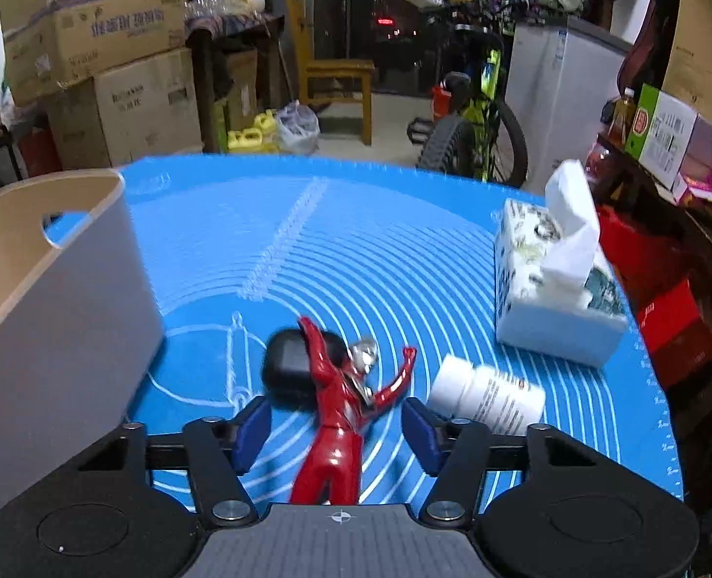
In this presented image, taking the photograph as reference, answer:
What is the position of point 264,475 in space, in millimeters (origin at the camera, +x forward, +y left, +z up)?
(167, 47, -96)

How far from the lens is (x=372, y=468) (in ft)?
0.569

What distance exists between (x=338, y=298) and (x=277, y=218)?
0.133 m

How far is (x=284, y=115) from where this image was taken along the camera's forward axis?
1.607 metres

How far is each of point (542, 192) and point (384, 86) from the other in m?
2.038

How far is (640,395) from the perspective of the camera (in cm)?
20.6

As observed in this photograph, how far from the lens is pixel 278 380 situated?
0.631 ft

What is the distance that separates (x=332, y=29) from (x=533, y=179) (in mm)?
2076

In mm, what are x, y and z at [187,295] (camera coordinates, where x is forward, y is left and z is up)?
(266, 132, -3)

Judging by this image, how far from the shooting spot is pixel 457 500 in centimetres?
5.8

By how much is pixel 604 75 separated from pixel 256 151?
1321mm

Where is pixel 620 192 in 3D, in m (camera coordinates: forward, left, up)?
(0.882, -0.820, 0.319)

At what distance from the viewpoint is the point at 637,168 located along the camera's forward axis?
690 millimetres

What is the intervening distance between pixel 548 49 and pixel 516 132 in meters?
0.387

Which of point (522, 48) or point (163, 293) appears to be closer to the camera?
point (163, 293)

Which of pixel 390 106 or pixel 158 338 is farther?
pixel 390 106

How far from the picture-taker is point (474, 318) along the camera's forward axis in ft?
0.853

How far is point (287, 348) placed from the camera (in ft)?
0.660

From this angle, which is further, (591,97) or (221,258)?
(591,97)

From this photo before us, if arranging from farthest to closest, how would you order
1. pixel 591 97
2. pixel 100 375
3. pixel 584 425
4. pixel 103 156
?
pixel 591 97, pixel 103 156, pixel 584 425, pixel 100 375

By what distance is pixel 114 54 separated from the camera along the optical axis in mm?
596

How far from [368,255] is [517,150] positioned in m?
1.117

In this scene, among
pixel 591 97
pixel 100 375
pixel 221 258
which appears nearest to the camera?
pixel 100 375
